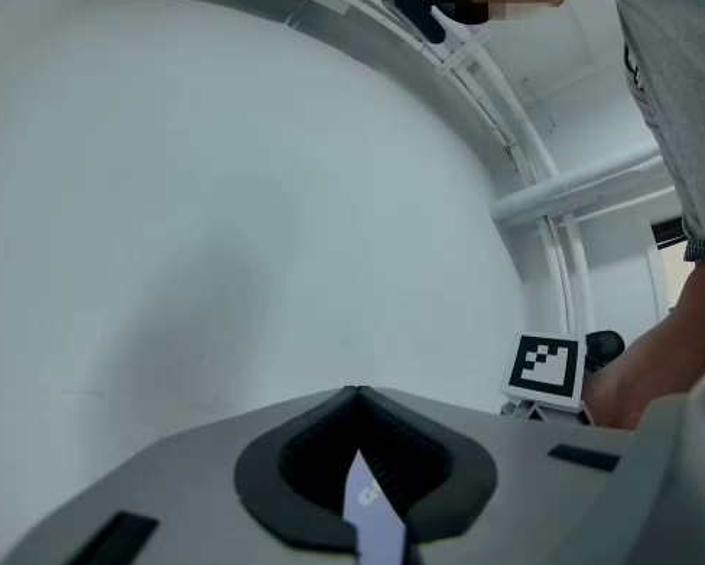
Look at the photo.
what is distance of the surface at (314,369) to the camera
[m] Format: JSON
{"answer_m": 0.418}
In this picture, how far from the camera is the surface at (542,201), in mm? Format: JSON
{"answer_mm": 1036}
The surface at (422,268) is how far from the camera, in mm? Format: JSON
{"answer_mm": 684}
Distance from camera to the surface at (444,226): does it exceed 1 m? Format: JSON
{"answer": false}
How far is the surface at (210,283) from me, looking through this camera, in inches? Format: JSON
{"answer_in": 13.5}
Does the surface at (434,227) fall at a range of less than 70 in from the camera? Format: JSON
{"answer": true}
